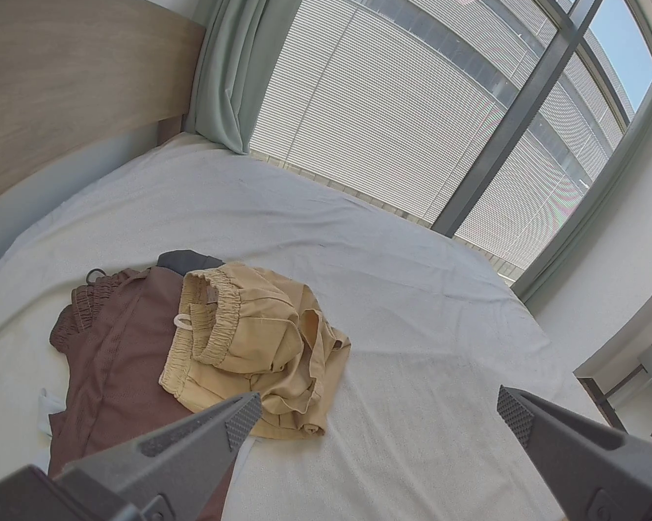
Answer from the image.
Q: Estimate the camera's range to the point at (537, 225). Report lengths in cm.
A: Approximately 152.6 centimetres
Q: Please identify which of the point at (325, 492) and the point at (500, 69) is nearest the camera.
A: The point at (325, 492)
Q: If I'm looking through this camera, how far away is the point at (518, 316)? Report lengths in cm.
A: Approximately 101.5 centimetres
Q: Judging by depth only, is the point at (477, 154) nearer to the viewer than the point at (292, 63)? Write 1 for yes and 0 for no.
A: 0
